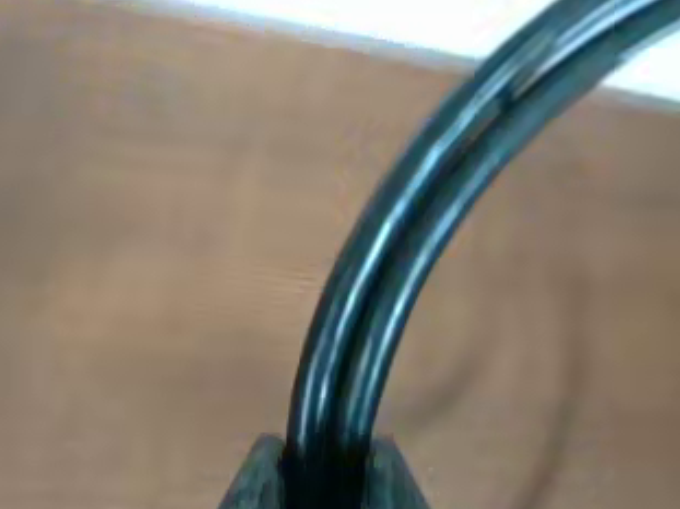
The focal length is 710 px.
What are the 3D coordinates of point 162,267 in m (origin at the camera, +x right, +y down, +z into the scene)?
(-0.060, 0.004, 0.240)

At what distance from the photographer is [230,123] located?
0.267 meters

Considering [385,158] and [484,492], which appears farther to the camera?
[385,158]

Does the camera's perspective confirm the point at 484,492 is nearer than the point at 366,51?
Yes

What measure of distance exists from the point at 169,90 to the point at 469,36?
13.1 centimetres

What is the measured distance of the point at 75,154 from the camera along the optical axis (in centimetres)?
24.7

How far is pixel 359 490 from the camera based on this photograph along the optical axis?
88mm

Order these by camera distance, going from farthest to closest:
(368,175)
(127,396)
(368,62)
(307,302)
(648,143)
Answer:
(648,143) > (368,62) > (368,175) > (307,302) > (127,396)

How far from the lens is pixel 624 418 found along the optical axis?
0.262 meters

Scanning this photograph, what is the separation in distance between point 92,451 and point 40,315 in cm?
4.6

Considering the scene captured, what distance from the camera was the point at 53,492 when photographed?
20.8 centimetres

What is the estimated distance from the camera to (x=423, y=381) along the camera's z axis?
0.248 m

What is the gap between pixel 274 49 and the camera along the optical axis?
284mm

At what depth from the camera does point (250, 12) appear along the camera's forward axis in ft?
0.947

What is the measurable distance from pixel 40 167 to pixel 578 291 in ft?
0.669

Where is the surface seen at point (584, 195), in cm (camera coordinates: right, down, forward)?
(10.2, -2.5, 29.6)

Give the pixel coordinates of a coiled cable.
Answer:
[510, 79]

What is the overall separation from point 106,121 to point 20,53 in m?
0.042
